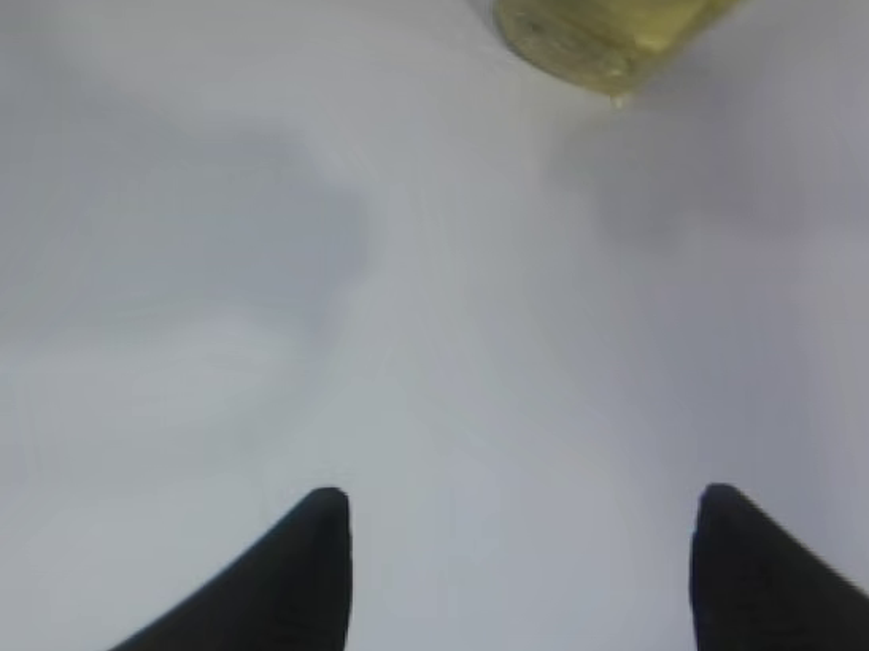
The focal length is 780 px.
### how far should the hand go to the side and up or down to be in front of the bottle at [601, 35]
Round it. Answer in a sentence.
That's 3 centimeters right and 7 centimeters up.

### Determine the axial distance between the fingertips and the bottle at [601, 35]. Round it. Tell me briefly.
Around 16 centimeters forward.

